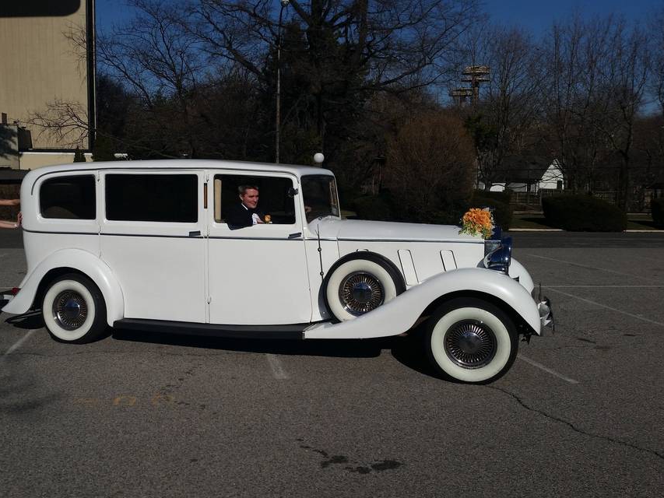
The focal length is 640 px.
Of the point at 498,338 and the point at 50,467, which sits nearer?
the point at 50,467

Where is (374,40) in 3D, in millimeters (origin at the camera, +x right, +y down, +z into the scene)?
(1930, -9413, 28913)

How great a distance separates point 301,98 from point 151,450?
2555 centimetres

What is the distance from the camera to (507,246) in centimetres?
595

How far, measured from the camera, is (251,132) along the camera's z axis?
2370 cm

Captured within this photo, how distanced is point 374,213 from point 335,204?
19.7 metres

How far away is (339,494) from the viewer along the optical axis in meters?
3.51

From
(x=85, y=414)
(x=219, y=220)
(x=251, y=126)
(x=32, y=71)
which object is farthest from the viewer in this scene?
(x=32, y=71)

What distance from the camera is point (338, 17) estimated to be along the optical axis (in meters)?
28.1

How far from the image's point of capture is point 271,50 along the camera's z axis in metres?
26.6

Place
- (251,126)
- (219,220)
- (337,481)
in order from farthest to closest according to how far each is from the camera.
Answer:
(251,126) > (219,220) > (337,481)

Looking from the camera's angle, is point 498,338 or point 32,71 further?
point 32,71

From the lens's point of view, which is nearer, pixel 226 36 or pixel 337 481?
pixel 337 481

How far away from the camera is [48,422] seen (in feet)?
14.7

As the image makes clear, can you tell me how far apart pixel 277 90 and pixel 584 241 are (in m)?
11.6

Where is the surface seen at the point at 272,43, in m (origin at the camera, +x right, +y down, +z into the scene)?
(-2.45, -8.51, 26.67)

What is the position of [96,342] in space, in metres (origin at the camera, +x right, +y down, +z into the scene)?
(-2.45, 0.98, 6.70)

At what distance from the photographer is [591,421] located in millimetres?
4644

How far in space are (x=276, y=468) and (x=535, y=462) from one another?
159 cm

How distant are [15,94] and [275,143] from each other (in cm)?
1939

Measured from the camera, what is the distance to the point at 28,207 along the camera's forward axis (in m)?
6.70

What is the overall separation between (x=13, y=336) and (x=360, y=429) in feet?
14.5

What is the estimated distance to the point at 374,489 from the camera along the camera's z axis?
3.58 metres
